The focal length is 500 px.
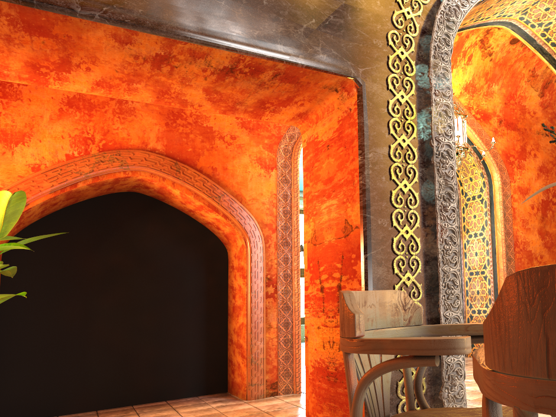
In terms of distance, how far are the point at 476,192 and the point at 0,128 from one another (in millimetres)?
6718

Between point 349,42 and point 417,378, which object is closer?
point 417,378

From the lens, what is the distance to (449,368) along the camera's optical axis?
3.41 meters

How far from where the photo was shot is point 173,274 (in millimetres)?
6993

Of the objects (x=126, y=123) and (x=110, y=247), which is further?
(x=110, y=247)

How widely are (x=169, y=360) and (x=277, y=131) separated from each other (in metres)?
3.21

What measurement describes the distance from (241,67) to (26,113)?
331 centimetres

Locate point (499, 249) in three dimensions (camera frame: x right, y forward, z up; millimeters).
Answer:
(3677, 7894, -666)

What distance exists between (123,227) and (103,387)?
192 centimetres

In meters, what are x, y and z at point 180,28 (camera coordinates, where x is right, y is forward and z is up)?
(-0.57, 3.30, 1.06)

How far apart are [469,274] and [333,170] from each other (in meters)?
5.65

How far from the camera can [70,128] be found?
6148 millimetres

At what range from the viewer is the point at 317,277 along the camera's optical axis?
4.18 m

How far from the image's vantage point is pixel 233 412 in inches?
218

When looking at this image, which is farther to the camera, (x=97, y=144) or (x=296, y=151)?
(x=296, y=151)

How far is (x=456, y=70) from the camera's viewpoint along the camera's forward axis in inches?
312

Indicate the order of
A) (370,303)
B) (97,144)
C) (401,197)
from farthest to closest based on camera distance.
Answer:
1. (97,144)
2. (401,197)
3. (370,303)

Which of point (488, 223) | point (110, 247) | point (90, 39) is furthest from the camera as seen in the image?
point (488, 223)

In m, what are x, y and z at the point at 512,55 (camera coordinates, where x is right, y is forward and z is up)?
(3.82, 7.99, 2.60)

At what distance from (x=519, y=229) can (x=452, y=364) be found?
220 inches

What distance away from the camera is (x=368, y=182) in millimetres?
3561

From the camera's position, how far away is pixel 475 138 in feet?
26.4

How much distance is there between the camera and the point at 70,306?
21.6 feet
